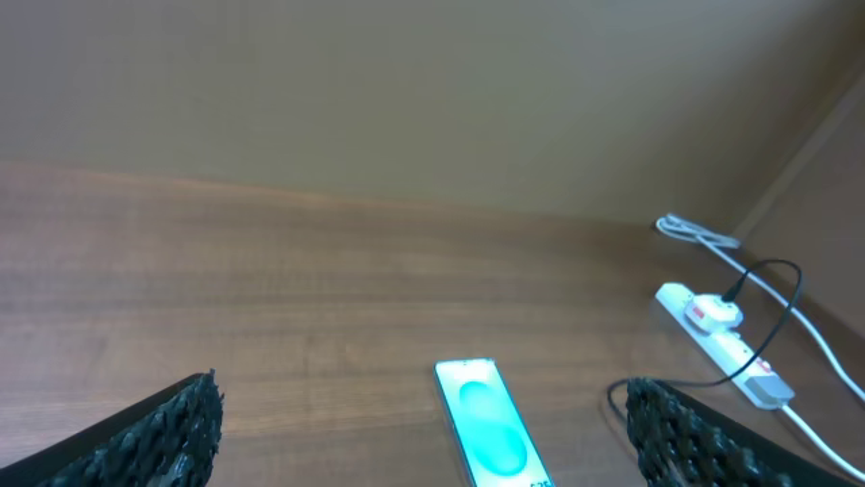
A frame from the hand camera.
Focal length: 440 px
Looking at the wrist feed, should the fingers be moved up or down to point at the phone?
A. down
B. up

A. down

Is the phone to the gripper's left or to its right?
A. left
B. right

B. right

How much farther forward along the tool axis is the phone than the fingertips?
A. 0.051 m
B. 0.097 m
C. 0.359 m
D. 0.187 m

D. 0.187 m

